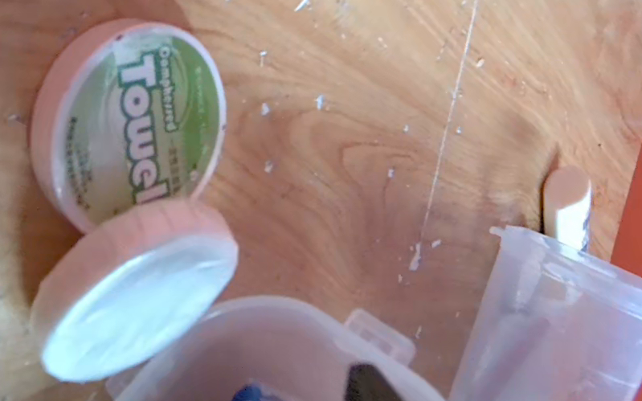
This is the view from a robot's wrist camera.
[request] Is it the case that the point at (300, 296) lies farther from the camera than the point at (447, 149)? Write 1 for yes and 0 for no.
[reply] 0
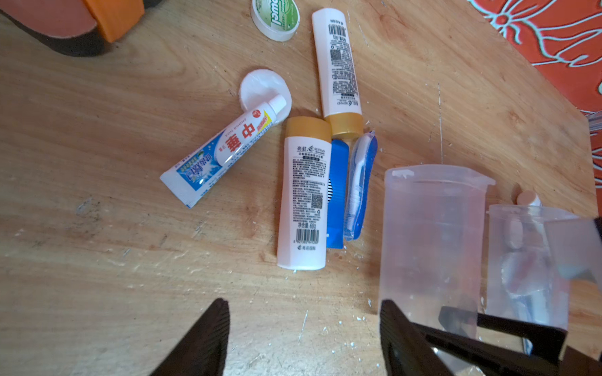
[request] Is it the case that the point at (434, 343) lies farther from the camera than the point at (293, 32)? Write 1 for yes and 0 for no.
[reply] 0
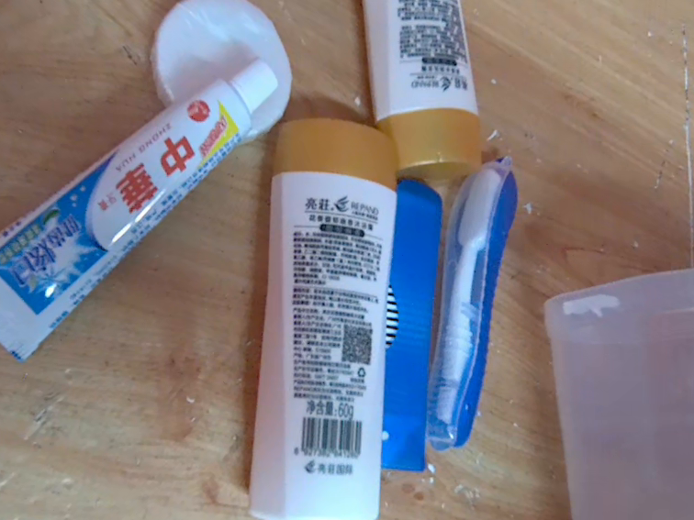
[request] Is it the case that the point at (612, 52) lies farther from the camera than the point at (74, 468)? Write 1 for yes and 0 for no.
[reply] 1
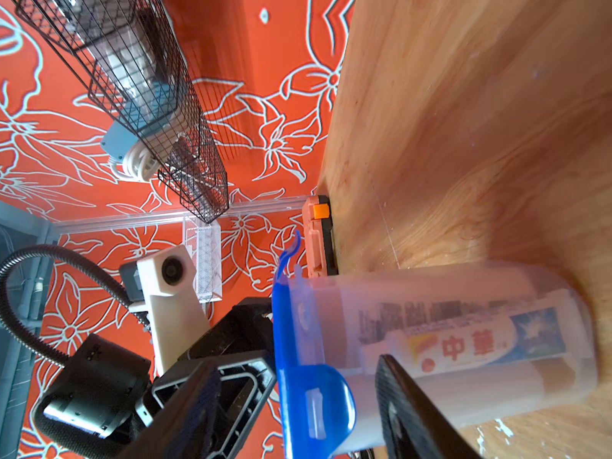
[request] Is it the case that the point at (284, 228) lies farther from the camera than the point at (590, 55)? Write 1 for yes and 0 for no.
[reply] 1
